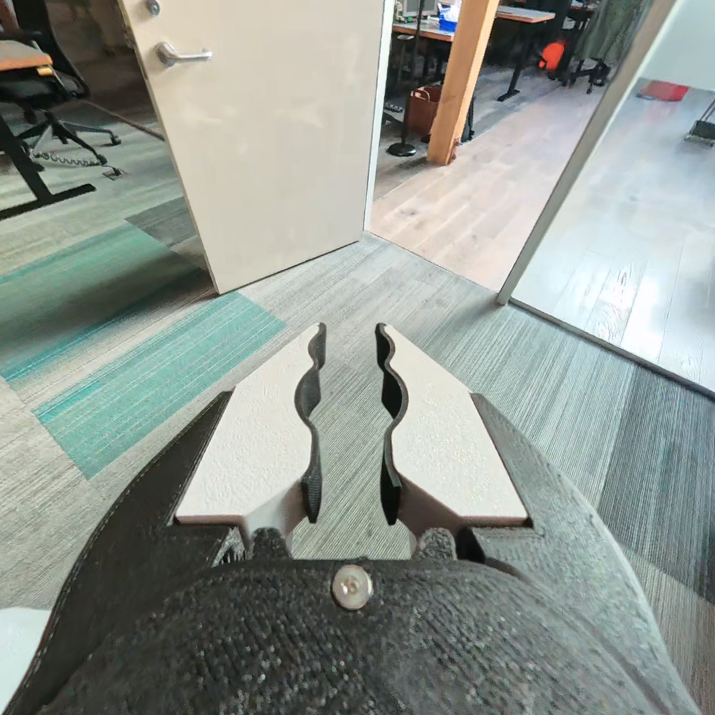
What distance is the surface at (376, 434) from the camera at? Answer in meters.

1.242 meters

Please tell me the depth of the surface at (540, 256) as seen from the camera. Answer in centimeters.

202.3 centimeters

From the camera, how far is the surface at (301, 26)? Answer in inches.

44.2 inches

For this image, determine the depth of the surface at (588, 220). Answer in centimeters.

229.8 centimeters

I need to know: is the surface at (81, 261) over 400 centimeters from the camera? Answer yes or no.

no

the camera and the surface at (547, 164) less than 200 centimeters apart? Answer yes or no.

no

